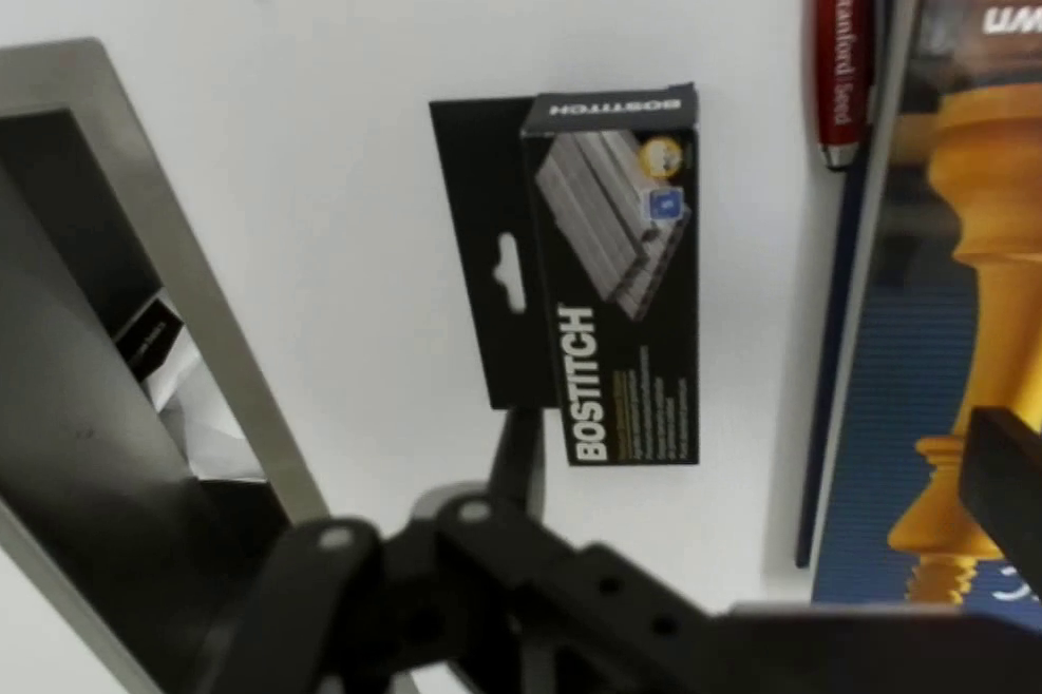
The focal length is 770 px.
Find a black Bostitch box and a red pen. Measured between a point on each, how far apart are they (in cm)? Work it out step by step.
Black Bostitch box: pixel (620, 283), depth ~ 18.5 cm
Red pen: pixel (840, 68), depth ~ 18.6 cm
Offset in the image plane ~ 7.4 cm
Depth offset = 18.6 - 18.5 = 0.1 cm
Straight-line distance = sqrt(offset in the image plane**2 + depth offset**2) = sqrt(7.4**2 + 0.1**2) = 7.4 cm
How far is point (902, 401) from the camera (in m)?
0.206
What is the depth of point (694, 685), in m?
0.074
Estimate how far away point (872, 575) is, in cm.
25.1
